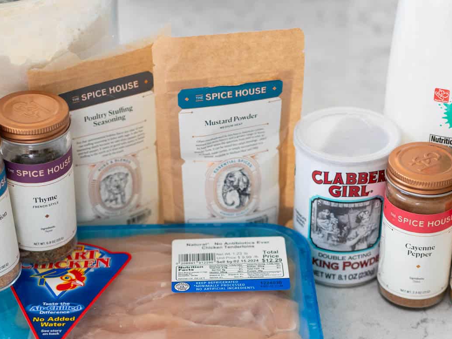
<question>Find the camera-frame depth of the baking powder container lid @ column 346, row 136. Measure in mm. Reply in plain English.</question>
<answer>Approximately 767 mm.</answer>
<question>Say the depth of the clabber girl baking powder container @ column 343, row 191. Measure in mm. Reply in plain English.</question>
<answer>The depth is 727 mm.</answer>
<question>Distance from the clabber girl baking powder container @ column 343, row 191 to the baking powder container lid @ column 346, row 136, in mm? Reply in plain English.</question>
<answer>About 55 mm, straight-line.</answer>
